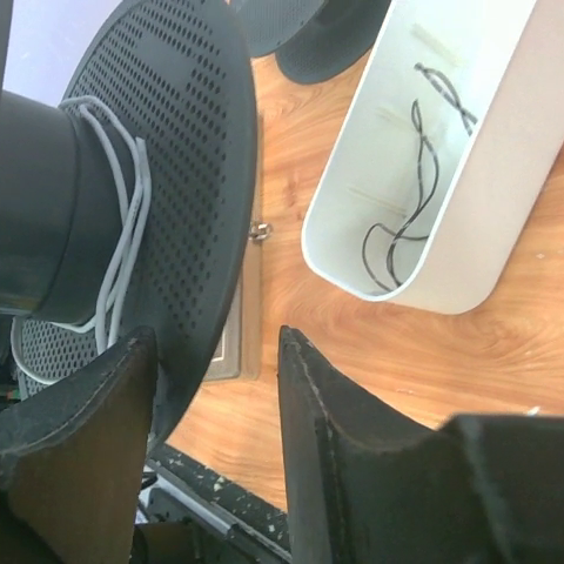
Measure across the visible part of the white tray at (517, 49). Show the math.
Physical span ~ 12.3 cm
Edge pixels: (360, 84), (547, 174)
Span in pixels = sqrt((547 - 360)**2 + (174 - 84)**2) = 208 px
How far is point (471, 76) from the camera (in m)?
0.346
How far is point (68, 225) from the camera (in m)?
0.159
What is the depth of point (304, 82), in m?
0.506
